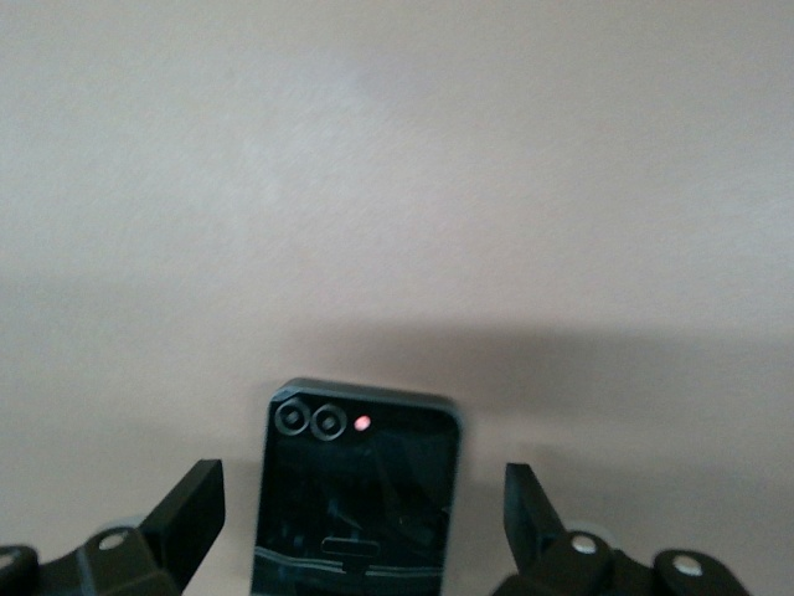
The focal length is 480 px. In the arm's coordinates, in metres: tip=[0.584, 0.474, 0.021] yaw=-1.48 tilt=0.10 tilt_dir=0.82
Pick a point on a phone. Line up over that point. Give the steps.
Phone: at (360, 471)
Spot straight below the gripper: (371, 465)
Error right in the picture ≈ -0.003 m
Error up in the picture ≈ -0.003 m
Picture right, in the arm's axes = (cos(yaw), sin(yaw)) = (cos(-1.48), sin(-1.48)) = (0.091, -0.996)
Picture up, in the arm's axes = (-sin(yaw), cos(yaw)) = (0.996, 0.091)
Move = error right · picture right + error up · picture up = -0.003 · (0.091, -0.996) + (-0.003) · (0.996, 0.091) = (-0.003, 0.003) m
Target = tip + move = (0.584, 0.474) + (-0.003, 0.003) = (0.581, 0.477) m
Distance to move = √((-0.003)² + 0.003²) = 0.004 m
Lined up to begin with (within 0.02 m)? 0.004 < 0.02, so yes
